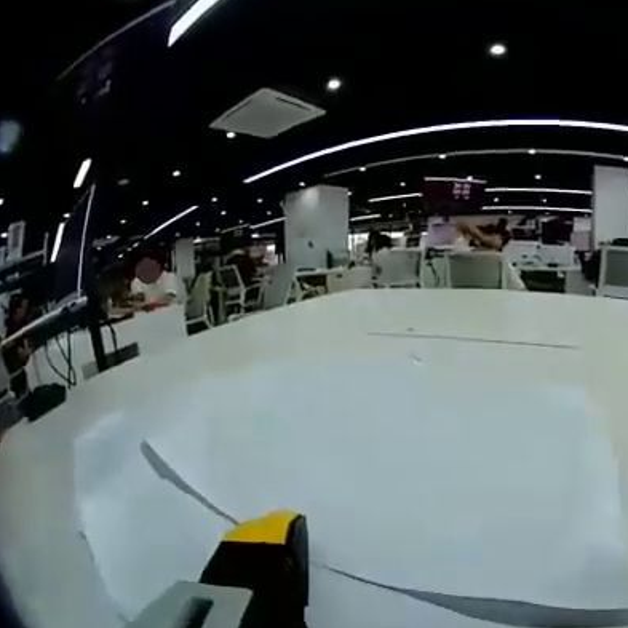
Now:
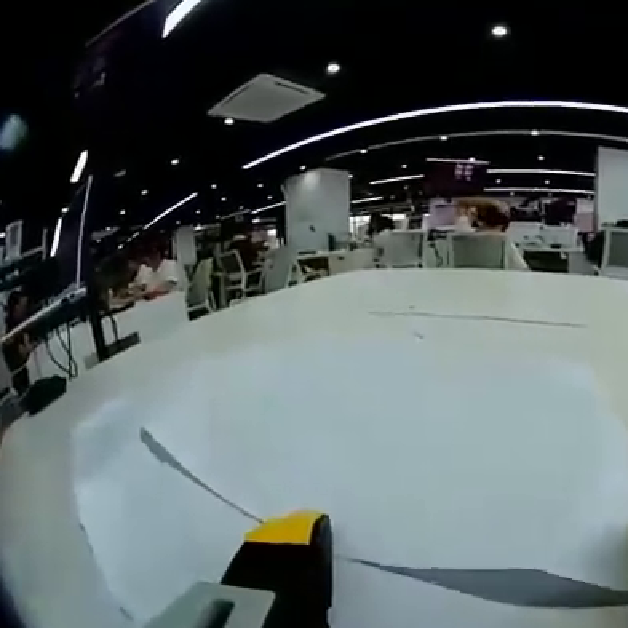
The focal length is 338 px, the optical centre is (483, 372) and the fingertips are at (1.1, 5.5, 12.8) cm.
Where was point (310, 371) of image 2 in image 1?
[309, 391]
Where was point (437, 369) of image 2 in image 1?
[433, 392]
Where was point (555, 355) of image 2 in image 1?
[550, 377]
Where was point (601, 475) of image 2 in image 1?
[591, 496]
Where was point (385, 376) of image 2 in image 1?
[383, 398]
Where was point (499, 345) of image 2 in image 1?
[495, 368]
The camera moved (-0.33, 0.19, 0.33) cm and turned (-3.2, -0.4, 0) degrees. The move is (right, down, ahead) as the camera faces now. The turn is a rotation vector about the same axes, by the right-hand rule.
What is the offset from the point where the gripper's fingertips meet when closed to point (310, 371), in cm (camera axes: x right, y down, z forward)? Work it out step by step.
Same point in image 1: (309, 391)
Lens distortion: too large to triangulate
Depth ≈ 27.7 cm
Right of the camera ≈ -15.6 cm
Down from the camera ≈ -0.1 cm
Offset = (right, down, depth) − fingertips = (-15.6, -0.1, 27.7) − (1.1, 5.5, 12.8) = (-16.7, -5.6, 14.9) cm
Between the fingers? no
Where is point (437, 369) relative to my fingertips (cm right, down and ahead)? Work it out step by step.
Same point in image 1: (433, 392)
Lens distortion: small
With the camera's turn undone = (433, 392) rotated by (3.2, 0.4, 0) degrees = (435, 373)
Shift in y = 373 − 369 = 4 px, too small to triangulate
Depth ≈ 28.0 cm
Right of the camera = (x − centre x) × depth / focal length = (437 − 483) × 28.0 / 338 = -3.8 cm
Down from the camera = (y − centre y) × depth / focal length = (369 − 372) × 28.0 / 338 = -0.2 cm
Offset = (right, down, depth) − fingertips = (-3.8, -0.2, 28.0) − (1.1, 5.5, 12.8) = (-4.9, -5.7, 15.2) cm
Between the fingers? no
